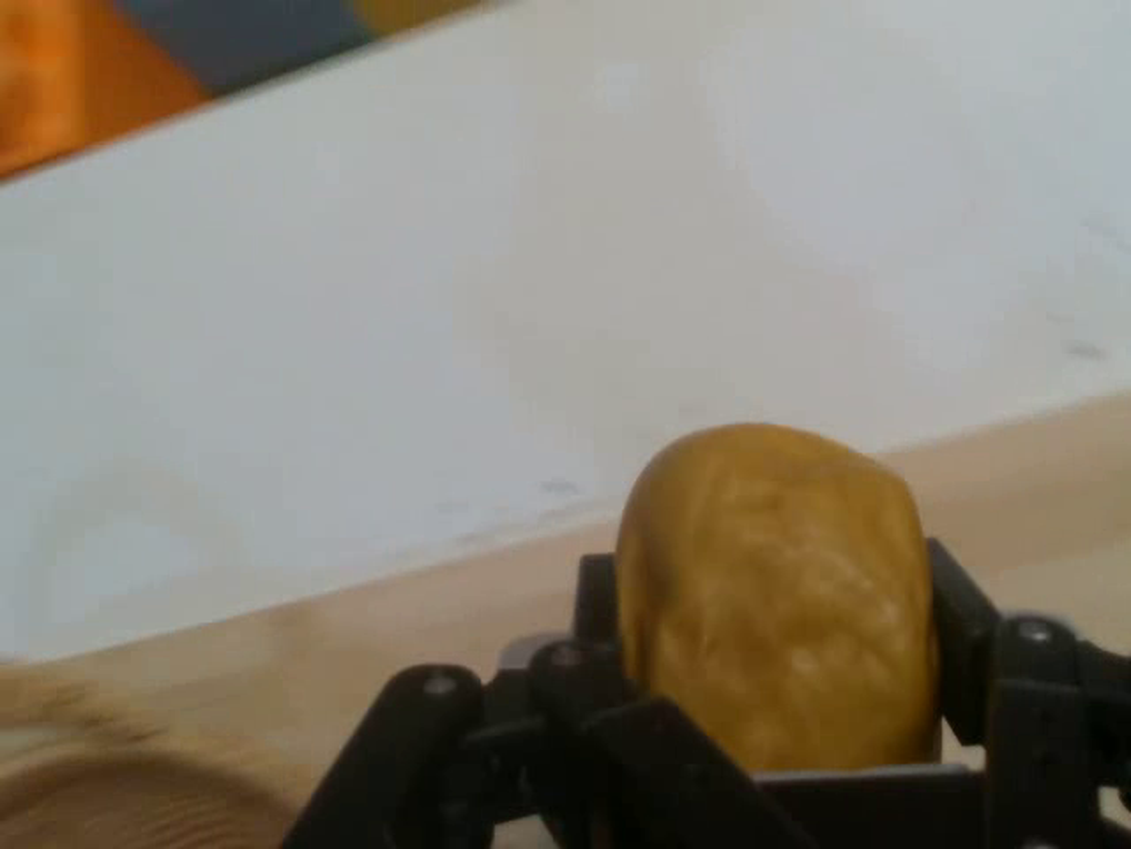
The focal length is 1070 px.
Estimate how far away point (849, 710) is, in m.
0.138
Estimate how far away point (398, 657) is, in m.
0.388
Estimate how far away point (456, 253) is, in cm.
43.8
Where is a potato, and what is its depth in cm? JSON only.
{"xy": [774, 573], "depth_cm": 14.3}
